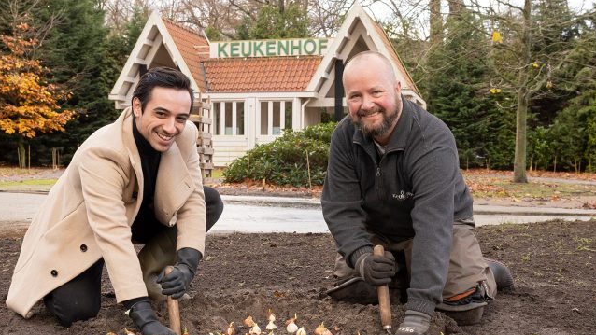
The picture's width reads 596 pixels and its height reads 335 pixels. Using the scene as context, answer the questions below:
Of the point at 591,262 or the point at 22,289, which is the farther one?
the point at 591,262

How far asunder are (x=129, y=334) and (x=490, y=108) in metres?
26.2

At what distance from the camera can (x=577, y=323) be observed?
379 centimetres

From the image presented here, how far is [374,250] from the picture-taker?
3.52m

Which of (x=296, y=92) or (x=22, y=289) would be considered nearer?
(x=22, y=289)

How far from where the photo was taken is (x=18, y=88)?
82.1 ft

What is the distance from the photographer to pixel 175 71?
11.3 feet

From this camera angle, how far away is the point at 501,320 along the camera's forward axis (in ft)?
12.5

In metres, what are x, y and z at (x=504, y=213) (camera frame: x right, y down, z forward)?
(3.18, 0.70, 10.03)

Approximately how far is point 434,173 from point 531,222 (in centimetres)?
542

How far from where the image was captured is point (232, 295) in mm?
3898

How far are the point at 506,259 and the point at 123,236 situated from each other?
11.6 ft

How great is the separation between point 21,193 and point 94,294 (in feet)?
33.2

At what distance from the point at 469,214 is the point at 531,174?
22073 mm

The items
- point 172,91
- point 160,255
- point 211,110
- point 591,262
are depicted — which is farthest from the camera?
point 211,110

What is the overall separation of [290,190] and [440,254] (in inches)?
428

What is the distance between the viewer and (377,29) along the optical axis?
22.2m

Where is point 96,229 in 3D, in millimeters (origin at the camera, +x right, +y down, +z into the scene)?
(-1032, 316, 3305)

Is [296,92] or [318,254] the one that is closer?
[318,254]

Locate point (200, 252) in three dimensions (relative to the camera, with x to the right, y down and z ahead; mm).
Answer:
(-552, 481, 3659)

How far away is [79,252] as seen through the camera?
355cm

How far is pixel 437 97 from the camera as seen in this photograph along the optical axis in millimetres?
28093

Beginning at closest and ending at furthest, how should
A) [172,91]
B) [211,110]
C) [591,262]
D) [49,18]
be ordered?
[172,91], [591,262], [211,110], [49,18]
